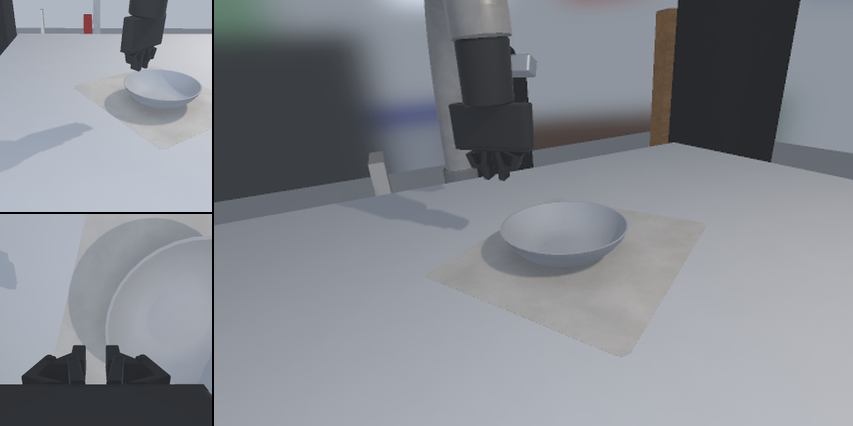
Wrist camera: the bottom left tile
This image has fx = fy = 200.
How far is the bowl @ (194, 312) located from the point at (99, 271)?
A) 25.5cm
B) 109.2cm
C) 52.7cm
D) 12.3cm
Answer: D
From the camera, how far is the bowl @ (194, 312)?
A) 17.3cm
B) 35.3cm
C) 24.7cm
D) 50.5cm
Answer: C
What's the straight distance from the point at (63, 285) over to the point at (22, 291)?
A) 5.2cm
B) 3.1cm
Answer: A
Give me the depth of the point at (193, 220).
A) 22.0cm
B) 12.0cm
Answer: A
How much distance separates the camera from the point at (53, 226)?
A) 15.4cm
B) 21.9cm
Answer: B
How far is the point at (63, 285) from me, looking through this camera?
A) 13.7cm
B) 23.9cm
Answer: B
